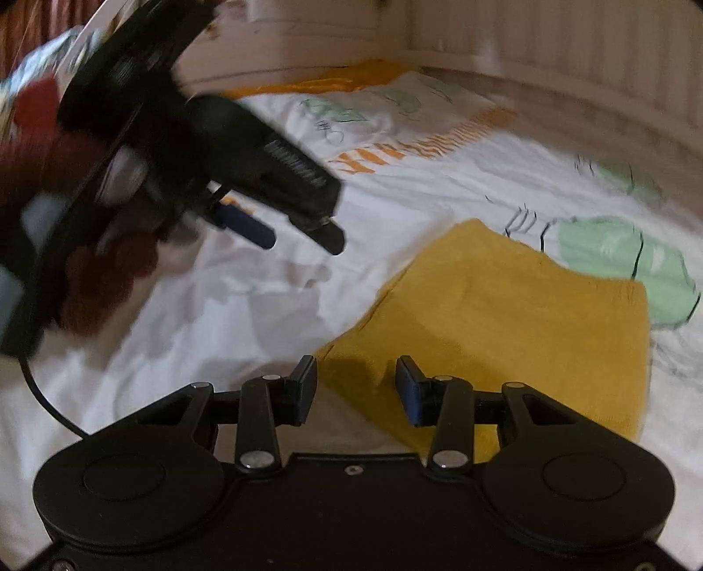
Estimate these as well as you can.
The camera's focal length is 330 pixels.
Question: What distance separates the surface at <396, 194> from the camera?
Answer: 40.2 centimetres

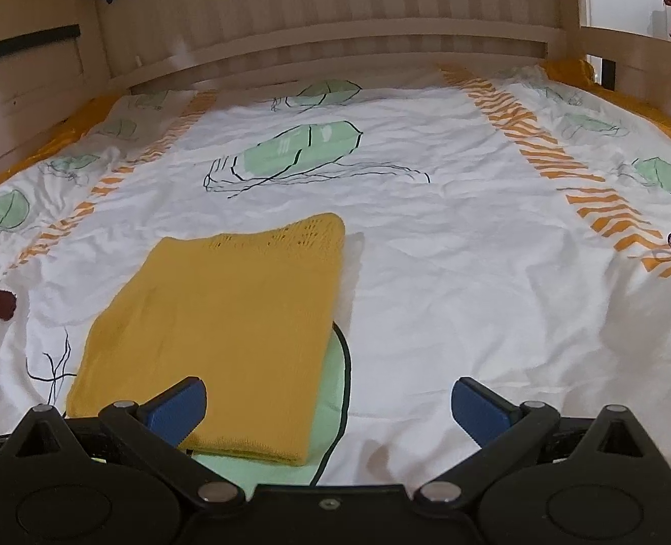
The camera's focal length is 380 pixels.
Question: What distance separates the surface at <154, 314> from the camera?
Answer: 27.0 centimetres

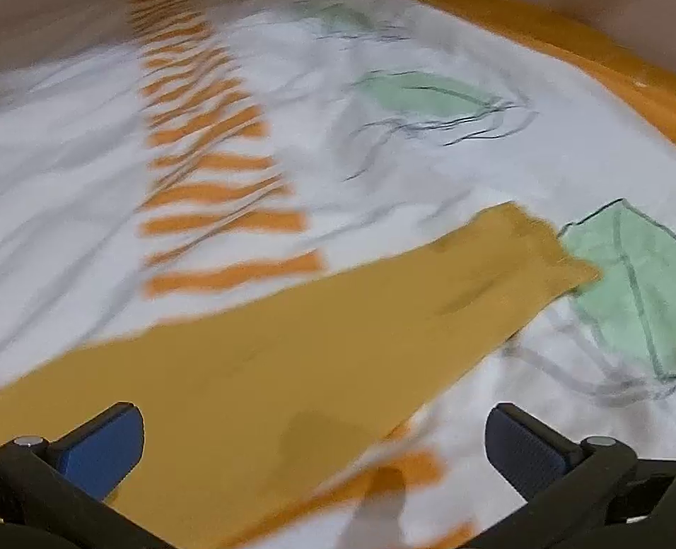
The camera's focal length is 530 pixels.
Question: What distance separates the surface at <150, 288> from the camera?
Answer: 25.6 centimetres

